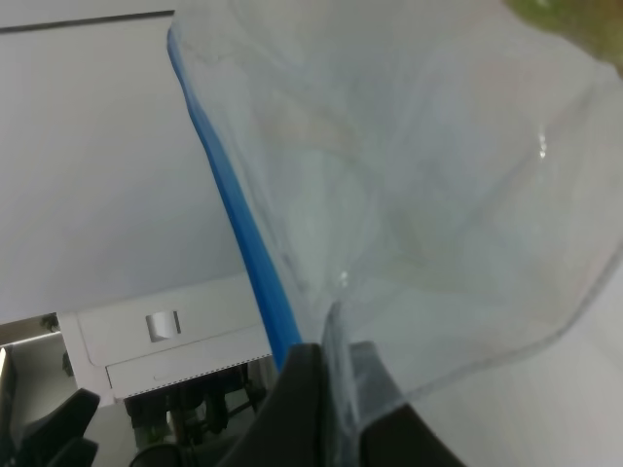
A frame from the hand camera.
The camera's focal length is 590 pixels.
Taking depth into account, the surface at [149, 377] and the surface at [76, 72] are 122.4 centimetres apart.
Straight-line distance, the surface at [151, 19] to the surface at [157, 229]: 29.2 centimetres.
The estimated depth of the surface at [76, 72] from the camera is 72.9 centimetres.
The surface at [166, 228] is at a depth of 87.1 centimetres.
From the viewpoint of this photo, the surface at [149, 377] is 176.6 centimetres away.
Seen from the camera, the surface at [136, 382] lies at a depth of 176.9 centimetres.
